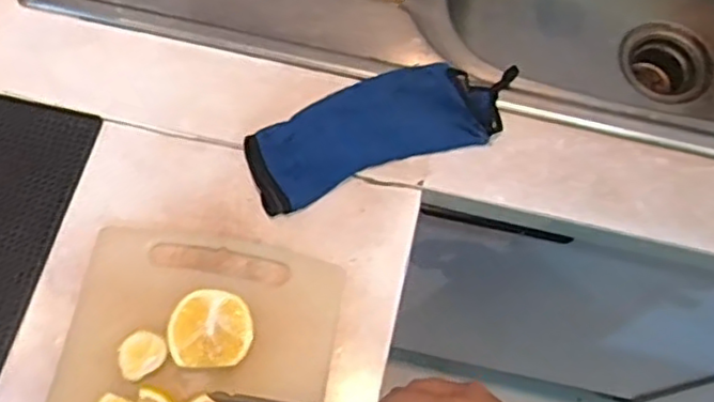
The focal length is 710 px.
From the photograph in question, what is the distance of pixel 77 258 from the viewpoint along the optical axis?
0.578 m

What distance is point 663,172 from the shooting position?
0.627m

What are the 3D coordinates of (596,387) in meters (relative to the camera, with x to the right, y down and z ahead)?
(0.456, 0.355, 1.343)

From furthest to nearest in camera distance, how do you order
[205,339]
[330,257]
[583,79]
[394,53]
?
1. [583,79]
2. [394,53]
3. [330,257]
4. [205,339]

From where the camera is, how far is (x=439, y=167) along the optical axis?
608 millimetres

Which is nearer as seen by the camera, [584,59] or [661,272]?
[661,272]

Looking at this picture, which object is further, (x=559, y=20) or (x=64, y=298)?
(x=559, y=20)

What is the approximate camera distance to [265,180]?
60.2 cm

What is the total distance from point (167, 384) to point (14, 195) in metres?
0.216

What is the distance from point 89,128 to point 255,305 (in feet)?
0.722

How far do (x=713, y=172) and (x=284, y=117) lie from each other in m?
0.386

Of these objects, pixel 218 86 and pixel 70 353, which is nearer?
pixel 70 353

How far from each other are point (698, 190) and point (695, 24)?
354 mm

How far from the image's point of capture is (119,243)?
0.585 meters

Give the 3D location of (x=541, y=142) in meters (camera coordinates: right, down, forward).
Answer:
(0.162, -0.051, 0.622)

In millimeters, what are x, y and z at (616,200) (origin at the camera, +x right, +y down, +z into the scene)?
(220, 0, 599)

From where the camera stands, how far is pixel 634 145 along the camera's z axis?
0.631 m

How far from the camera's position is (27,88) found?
62.9cm

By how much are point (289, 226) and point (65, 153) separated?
0.208m

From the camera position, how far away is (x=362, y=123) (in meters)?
0.623

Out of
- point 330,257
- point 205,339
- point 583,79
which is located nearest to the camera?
point 205,339

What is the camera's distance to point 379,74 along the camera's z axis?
0.647 meters

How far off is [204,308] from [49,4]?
34.7 centimetres
